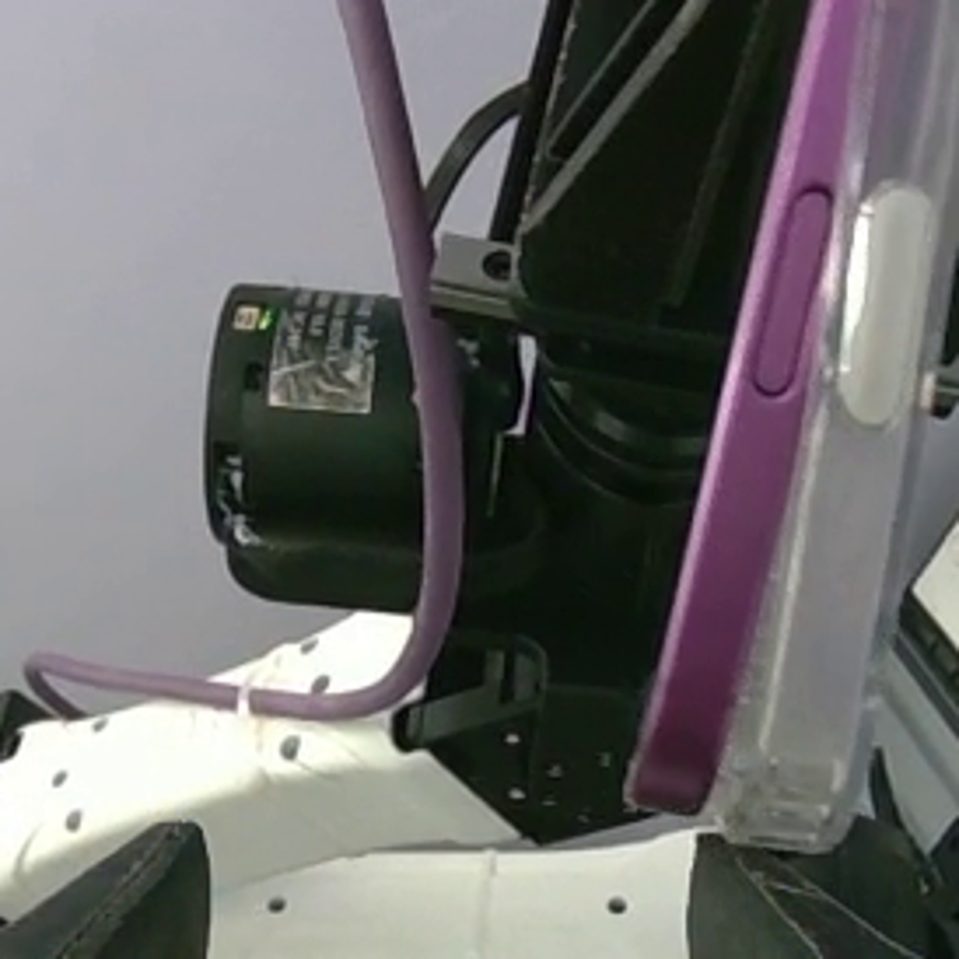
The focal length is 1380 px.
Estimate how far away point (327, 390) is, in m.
0.274
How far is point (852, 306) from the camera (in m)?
0.114
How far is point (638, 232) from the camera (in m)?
0.175
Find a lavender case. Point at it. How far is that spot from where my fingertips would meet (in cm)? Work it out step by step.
Where the fingertips would meet: pixel (448, 858), depth ~ 14.9 cm
Lavender case: pixel (757, 708), depth ~ 12.2 cm
Forward = object depth - fingertip depth = 12.2 - 14.9 = -2.7 cm
Right of the fingertips ~ 2.8 cm
Down from the fingertips ~ -1.7 cm
Straight-line distance = sqrt(forward**2 + right**2 + down**2) = sqrt((-2.7)**2 + 2.8**2 + (-1.7)**2) = 4.2 cm
